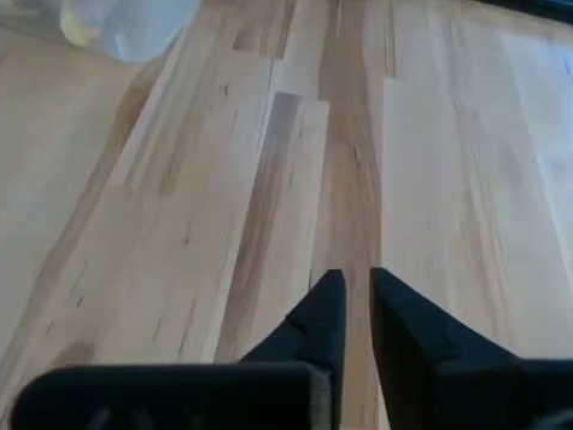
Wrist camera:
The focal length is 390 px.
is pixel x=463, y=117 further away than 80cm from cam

Nope

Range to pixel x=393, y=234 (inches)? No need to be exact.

10in

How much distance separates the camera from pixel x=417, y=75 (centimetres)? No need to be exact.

35cm

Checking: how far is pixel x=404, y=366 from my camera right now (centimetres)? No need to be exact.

7cm

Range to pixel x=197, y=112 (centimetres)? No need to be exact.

29cm

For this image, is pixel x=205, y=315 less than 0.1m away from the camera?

Nope

